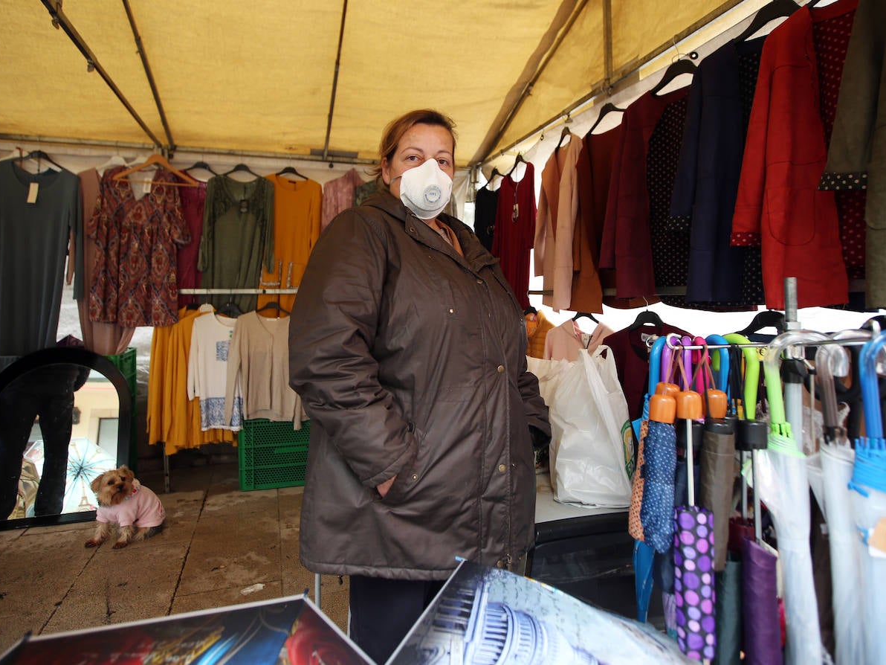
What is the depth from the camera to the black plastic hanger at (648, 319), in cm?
223.4
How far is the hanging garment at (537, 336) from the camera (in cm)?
333.4
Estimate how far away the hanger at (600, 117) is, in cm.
256.1
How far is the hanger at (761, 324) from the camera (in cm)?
190.8
